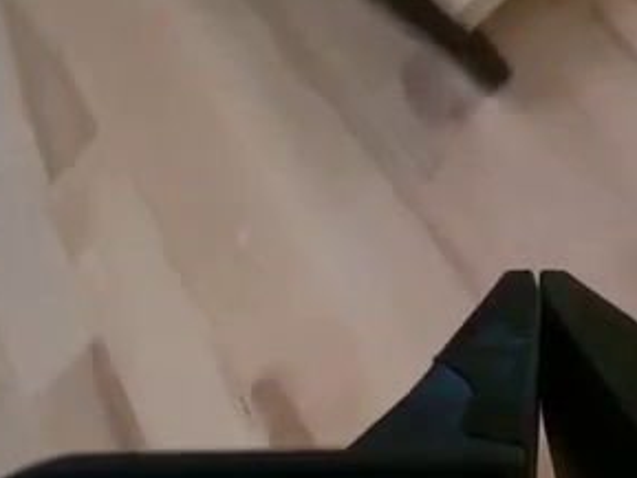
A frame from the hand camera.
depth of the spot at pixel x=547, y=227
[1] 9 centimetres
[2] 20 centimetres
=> 2
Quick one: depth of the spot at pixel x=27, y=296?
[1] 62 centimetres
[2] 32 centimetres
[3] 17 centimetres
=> 2
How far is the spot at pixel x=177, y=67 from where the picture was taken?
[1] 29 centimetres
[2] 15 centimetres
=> 1
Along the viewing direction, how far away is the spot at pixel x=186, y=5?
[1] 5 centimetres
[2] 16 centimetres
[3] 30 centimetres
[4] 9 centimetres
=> 3
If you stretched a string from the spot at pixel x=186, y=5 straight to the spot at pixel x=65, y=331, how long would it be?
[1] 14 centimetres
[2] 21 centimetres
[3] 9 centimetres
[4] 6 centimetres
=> 1
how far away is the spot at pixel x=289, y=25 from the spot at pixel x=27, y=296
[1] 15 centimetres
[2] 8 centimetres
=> 1
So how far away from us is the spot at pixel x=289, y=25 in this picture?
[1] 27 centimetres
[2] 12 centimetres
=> 1
